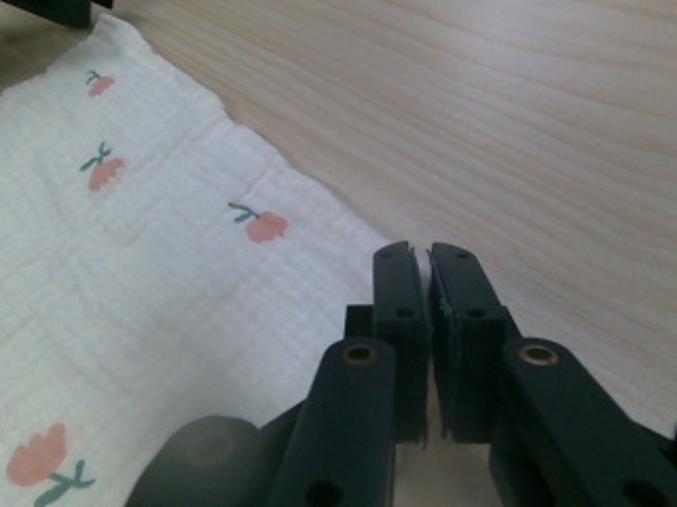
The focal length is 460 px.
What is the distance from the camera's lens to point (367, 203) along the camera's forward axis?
0.492 feet

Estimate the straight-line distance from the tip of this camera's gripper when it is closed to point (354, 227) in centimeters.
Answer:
4.0

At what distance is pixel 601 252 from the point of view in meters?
0.117

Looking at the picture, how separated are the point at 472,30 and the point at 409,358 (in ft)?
0.527

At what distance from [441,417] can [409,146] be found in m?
0.099

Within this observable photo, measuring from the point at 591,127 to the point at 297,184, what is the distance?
10.0cm

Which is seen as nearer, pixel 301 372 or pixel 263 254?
pixel 301 372

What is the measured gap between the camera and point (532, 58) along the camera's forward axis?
0.166 m

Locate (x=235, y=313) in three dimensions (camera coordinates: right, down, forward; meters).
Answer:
(-0.030, 0.018, 0.141)

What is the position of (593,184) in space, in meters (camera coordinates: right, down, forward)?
(0.075, -0.020, 0.129)

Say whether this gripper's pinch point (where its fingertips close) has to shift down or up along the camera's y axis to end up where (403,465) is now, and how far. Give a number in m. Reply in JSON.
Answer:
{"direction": "down", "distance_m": 0.042}

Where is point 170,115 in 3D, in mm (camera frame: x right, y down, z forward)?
(-74, -62, 211)

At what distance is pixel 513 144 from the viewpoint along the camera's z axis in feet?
0.479

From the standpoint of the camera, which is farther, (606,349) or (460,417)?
(606,349)

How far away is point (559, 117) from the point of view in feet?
0.481

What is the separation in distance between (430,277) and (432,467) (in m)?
0.044

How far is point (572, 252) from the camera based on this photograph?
4.71 inches

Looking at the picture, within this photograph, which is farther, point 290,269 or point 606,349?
point 290,269

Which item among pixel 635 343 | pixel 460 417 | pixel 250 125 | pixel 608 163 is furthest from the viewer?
pixel 250 125

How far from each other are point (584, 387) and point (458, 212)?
0.277 feet

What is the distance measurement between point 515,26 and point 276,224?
0.125m

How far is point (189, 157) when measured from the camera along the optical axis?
0.623 ft

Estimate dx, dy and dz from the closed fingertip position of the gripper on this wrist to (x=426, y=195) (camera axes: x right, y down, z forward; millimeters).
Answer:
(9, -25, 34)

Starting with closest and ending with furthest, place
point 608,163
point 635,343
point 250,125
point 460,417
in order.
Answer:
point 460,417 < point 635,343 < point 608,163 < point 250,125

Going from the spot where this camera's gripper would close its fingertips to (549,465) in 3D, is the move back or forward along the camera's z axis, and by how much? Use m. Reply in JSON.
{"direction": "back", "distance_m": 0.059}

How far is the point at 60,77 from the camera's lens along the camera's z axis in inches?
10.28

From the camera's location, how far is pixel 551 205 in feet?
0.425
